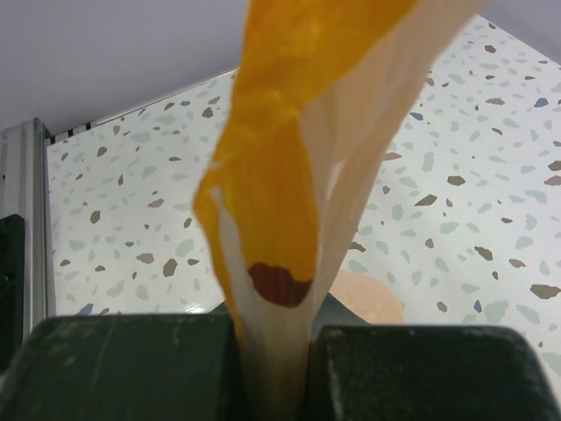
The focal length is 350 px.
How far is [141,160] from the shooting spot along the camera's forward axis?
47.3 cm

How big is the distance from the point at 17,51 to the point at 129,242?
0.32 metres

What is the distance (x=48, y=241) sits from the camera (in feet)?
1.38

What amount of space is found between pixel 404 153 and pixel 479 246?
14.1 centimetres

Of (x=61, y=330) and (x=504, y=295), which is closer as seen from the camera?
(x=61, y=330)

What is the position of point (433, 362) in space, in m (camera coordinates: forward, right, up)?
(0.031, 0.013, -0.013)

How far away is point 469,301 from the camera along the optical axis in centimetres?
31.9

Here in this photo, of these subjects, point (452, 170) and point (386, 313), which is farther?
point (452, 170)

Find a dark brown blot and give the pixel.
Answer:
[279,282]

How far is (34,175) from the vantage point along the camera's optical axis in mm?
481

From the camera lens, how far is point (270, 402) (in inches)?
2.62

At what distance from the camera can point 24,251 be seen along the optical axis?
411mm

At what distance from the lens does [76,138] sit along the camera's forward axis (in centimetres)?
51.8

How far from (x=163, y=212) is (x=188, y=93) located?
8.73 inches

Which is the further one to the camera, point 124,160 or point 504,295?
point 124,160

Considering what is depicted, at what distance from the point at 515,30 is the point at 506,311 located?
44.4 cm

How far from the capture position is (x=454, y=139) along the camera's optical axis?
0.42 meters

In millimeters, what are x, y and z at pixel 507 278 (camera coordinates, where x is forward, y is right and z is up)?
(325, 209, -60)
